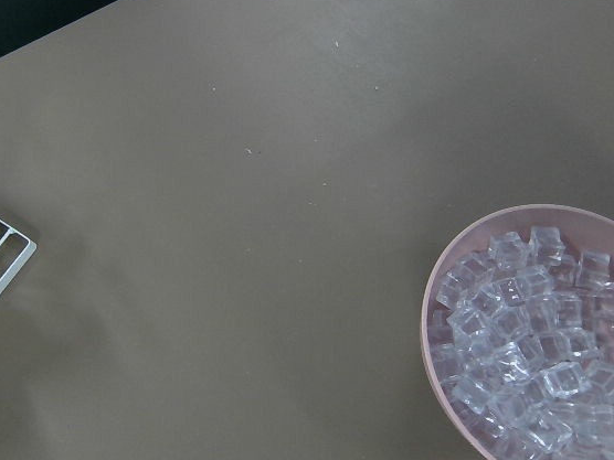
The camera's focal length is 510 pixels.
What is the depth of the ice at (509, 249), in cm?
40.8
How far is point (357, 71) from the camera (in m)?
0.559
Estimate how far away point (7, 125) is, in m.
0.550
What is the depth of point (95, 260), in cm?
48.5
